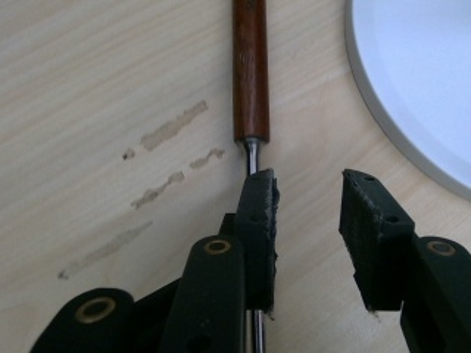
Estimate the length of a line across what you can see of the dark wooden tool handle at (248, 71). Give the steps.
Physical span ≈ 1.6 cm
Endpoints: (233, 71), (267, 71)
Apparent span = 267 - 233 = 34 px
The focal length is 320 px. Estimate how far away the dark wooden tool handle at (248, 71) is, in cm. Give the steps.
Depth = focal length · physical span / apparent span = 320 · 1.6 / 34 = 15.1 cm
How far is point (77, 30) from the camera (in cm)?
16.9
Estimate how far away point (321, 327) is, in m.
0.148
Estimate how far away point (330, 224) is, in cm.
15.7
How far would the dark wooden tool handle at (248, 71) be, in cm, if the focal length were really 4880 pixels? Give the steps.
Depth = focal length · physical span / apparent span = 4880 · 1.6 / 34 = 229.6 cm
